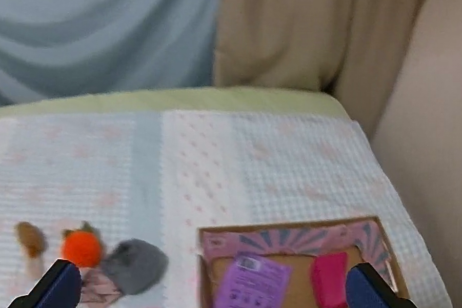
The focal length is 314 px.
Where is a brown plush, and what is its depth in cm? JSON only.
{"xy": [30, 239], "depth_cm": 52.9}
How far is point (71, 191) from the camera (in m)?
0.648
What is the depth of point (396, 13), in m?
0.639
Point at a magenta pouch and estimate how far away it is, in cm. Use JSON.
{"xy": [328, 281], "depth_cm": 48.4}
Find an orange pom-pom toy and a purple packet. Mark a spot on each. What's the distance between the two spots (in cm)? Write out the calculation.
Orange pom-pom toy: pixel (81, 246), depth ~ 49.0 cm
Purple packet: pixel (256, 290), depth ~ 50.0 cm
Difference across the image ~ 30.2 cm
Depth difference = 50.0 - 49.0 = 1.0 cm
Straight-line distance = sqrt(difference across the image**2 + depth difference**2) = sqrt(30.2**2 + 1.0**2) = 30.2 cm
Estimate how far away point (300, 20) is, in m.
0.693
